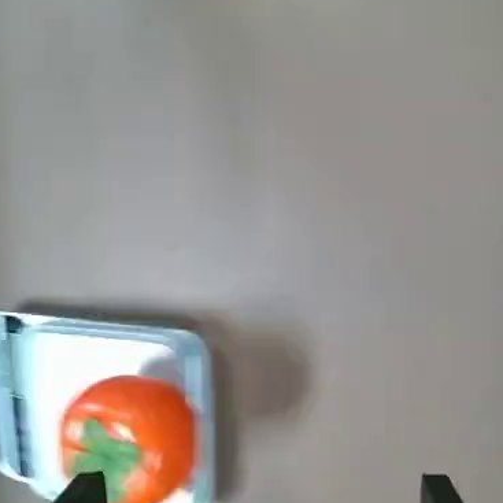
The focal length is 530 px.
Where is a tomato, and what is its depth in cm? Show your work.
Position in the image: (128, 428)
Edge pixels: (60, 444), (193, 444)
Span in pixels = 193 - 60 = 133 px
True span ≈ 7.7 cm
Depth = focal length × true span / span in pixels = 530 × 7.7 / 133 = 30.7 cm
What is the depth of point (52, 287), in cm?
42.1
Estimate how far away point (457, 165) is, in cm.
30.9
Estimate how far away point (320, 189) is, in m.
0.338
